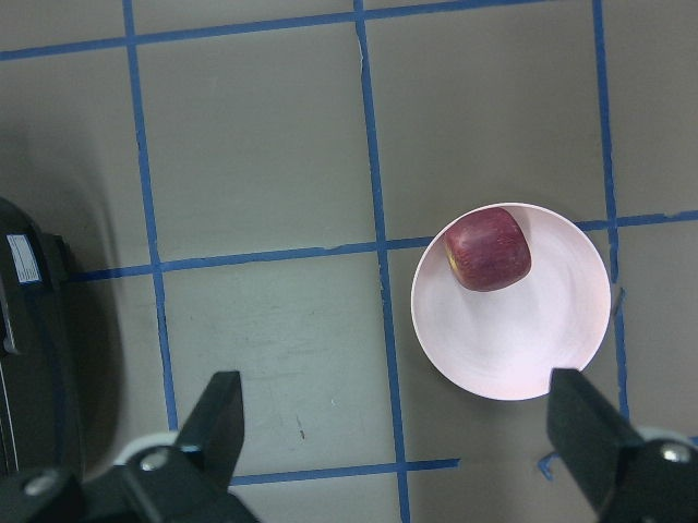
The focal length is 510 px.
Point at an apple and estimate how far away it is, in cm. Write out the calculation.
Location: (488, 253)
Edges: (474, 212), (500, 289)
Apparent size = √((500 - 474)² + (289 - 212)²) = 81 px
Real size ≈ 7.5 cm
Distance from the camera = focal length × real size / apparent size = 510 × 7.5 / 81 = 47.2 cm
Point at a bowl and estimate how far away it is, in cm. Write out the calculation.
Location: (497, 342)
Edges: (427, 356), (592, 243)
Apparent size = √((592 - 427)² + (356 - 243)²) = 200 px
Real size ≈ 19.6 cm
Distance from the camera = focal length × real size / apparent size = 510 × 19.6 / 200 = 50.0 cm
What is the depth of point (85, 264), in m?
0.533
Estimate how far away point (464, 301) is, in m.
0.524
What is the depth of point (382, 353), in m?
0.534
